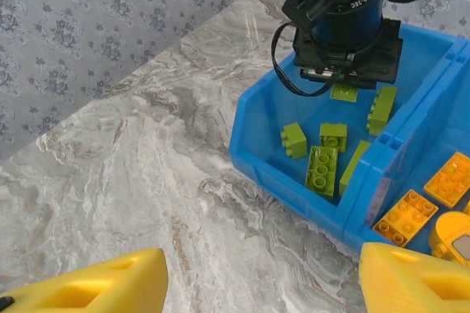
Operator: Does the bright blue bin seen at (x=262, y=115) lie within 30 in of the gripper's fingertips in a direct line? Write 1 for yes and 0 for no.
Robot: 1
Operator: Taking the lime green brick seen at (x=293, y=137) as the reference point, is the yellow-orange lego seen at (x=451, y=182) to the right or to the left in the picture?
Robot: right
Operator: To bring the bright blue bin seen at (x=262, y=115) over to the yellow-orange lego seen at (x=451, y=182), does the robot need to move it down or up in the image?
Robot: down
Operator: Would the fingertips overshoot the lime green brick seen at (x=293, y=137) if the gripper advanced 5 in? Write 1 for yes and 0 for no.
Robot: 0
